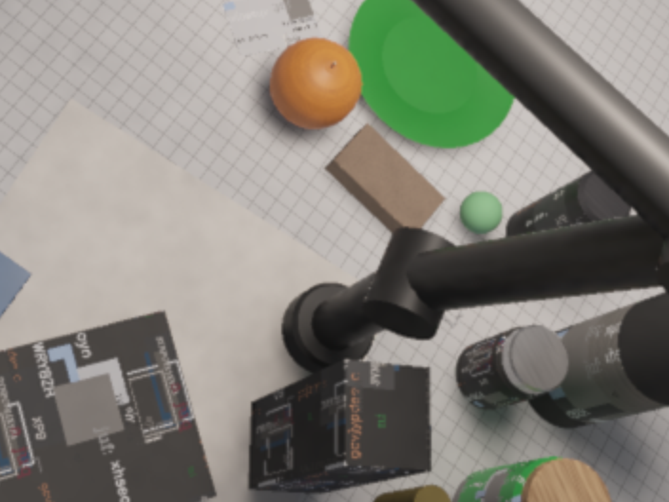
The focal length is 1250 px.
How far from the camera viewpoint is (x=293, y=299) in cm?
108.2

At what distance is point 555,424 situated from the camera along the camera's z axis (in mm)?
1153

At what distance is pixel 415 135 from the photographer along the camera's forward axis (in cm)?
116.4

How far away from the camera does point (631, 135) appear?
0.699 meters

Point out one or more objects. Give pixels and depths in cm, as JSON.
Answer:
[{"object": "book", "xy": [46, 444], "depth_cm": 96.1}, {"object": "plate", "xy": [422, 75], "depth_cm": 119.5}]

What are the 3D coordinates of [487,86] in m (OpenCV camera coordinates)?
(0.148, -0.159, 1.214)

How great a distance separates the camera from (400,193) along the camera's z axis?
3.705 feet

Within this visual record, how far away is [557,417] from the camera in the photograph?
3.720ft

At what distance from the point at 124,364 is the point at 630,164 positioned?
1.535 feet

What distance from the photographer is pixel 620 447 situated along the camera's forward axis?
1177 mm

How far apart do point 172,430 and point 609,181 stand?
44.3 centimetres

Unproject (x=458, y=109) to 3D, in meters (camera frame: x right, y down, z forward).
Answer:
(0.119, -0.136, 1.200)

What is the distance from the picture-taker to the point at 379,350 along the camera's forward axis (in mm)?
1111
